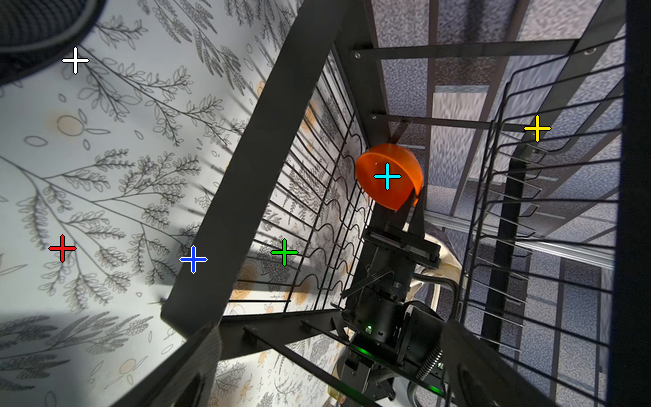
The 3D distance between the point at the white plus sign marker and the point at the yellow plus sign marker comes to 35.9 cm.
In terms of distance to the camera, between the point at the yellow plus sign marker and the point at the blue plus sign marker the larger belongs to the point at the yellow plus sign marker.
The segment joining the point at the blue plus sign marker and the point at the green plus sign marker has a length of 15.2 cm.
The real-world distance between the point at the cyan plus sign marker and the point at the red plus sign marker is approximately 34.0 cm.
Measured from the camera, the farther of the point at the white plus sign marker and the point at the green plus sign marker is the point at the green plus sign marker.
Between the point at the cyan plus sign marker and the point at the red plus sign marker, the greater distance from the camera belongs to the point at the cyan plus sign marker.
